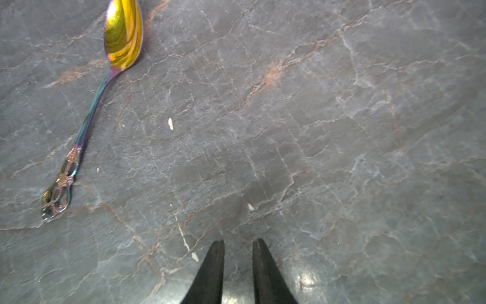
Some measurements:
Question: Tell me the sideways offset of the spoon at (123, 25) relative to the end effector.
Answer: left 8.7 centimetres

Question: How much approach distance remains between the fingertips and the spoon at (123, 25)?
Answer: 8.9 centimetres

